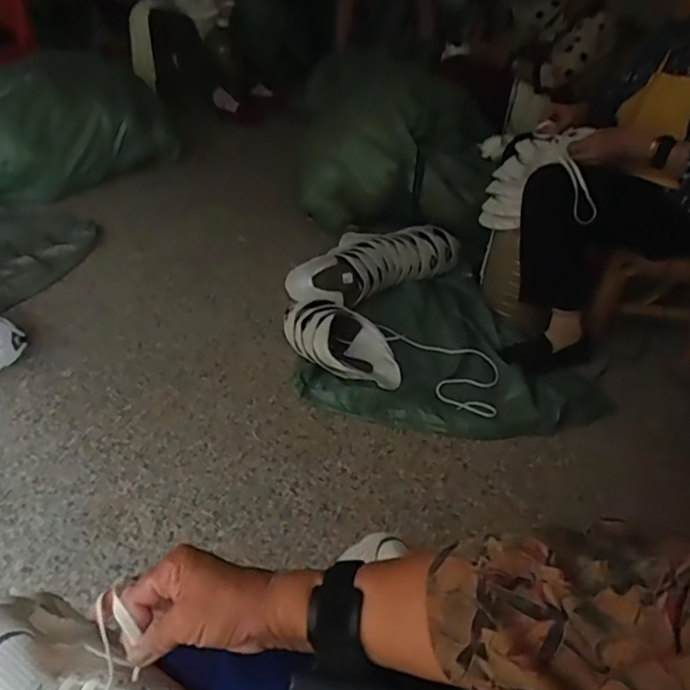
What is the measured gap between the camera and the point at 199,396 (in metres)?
1.29

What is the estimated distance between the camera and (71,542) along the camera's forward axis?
980 mm

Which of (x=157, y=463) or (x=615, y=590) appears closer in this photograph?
(x=615, y=590)

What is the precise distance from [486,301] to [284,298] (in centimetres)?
53.5

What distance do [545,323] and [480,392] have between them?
251 mm

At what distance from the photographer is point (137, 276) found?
1.58m

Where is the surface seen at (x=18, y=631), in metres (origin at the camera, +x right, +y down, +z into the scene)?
(-0.227, 0.199, 0.409)

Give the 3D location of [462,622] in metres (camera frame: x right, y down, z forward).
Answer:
(0.068, 0.160, 0.339)

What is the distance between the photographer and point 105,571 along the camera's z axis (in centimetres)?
94.2

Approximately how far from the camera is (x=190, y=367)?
1357 mm

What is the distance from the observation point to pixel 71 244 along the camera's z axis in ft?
5.84

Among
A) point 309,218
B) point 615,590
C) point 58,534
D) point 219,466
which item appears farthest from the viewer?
point 309,218

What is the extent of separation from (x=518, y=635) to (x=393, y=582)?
0.08 metres

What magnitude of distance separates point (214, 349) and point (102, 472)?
41.0 cm

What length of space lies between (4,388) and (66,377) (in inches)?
4.93

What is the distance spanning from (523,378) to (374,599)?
1055mm

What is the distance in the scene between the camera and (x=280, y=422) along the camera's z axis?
1.23 meters

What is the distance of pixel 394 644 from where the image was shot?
0.36 meters

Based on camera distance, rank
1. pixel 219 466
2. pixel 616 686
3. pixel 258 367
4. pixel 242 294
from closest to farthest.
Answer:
pixel 616 686 < pixel 219 466 < pixel 258 367 < pixel 242 294

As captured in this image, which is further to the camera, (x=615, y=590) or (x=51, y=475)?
(x=51, y=475)

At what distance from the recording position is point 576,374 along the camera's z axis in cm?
136.9

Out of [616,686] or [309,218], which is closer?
[616,686]

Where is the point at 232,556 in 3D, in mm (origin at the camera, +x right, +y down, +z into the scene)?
(-187, 353, 978)
